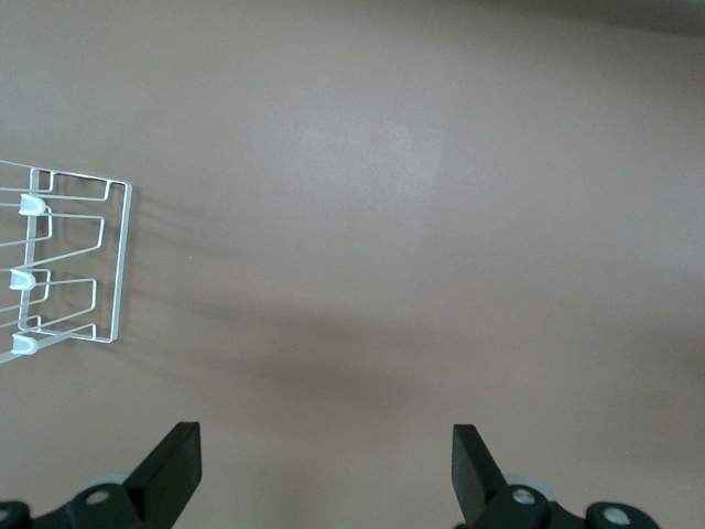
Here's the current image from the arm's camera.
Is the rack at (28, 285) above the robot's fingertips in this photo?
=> yes
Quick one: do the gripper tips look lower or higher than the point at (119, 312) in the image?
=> lower
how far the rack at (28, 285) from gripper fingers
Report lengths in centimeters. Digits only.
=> 44
